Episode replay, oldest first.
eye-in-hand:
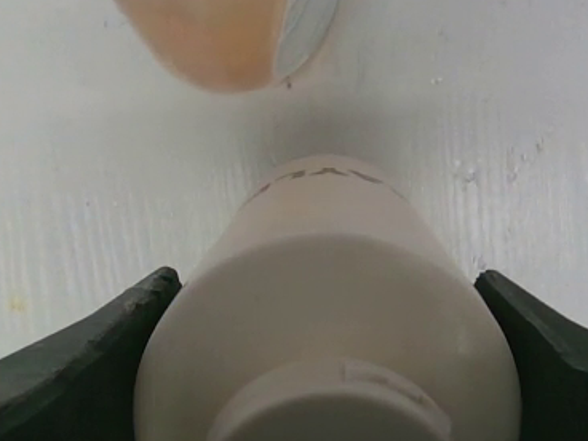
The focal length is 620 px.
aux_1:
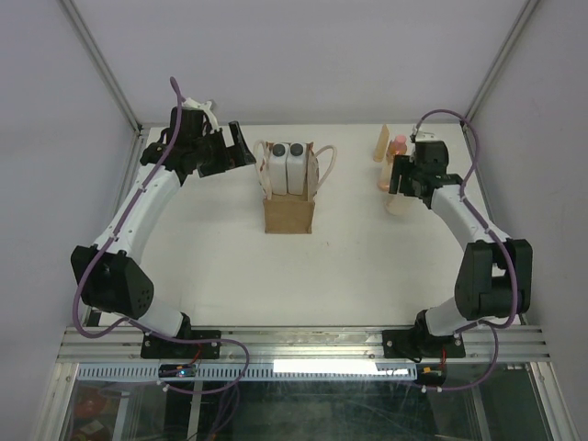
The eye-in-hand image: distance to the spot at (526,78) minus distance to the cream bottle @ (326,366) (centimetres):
15.2
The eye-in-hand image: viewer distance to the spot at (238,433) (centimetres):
8.1
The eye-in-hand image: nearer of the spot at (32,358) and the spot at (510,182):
spot at (32,358)
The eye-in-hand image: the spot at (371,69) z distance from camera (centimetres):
24.5
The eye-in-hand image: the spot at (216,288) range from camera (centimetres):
10.3
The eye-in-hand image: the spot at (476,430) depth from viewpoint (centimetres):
9.6
